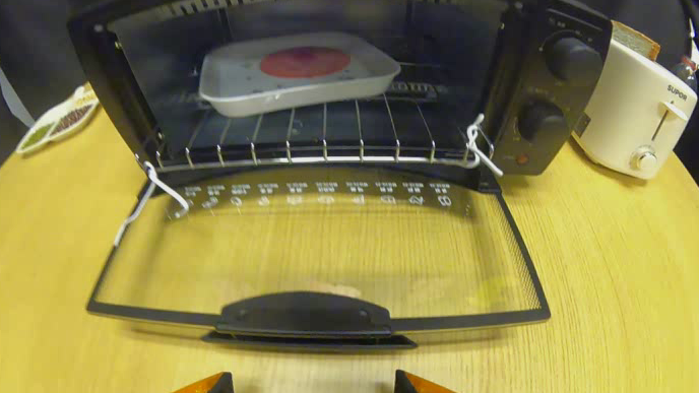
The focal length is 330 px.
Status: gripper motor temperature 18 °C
What depth does the camera see the spot at pixel column 485, row 126 at? Tell me briefly.
Answer:
Around 217mm.
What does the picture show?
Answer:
An open black toaster oven with a white tray inside, next to a white toaster on a wooden-looking table.
Which is nearer to the camera, would you say: the door handle at column 304, row 316 or the spot at pixel column 370, row 248? Answer in a sentence.
Answer:
The nearer one is the door handle at column 304, row 316.
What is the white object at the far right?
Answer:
A toaster
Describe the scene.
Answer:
A black toaster oven sits on a light wood-grain surface with its glass door folded open, and a white tray with a reddish round item rests on the rack inside. To the right is a white toaster with bread sticking out, and at the upper left is a white divided dish holding small food-like items. Two gripper tips with orange parts show at the bottom edge.
Camera-to-spot at pixel column 204, row 61 range? Answer in a sentence.
Answer:
It's about 303mm away.
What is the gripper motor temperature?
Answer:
The gripper motor temperature is 18 °C.
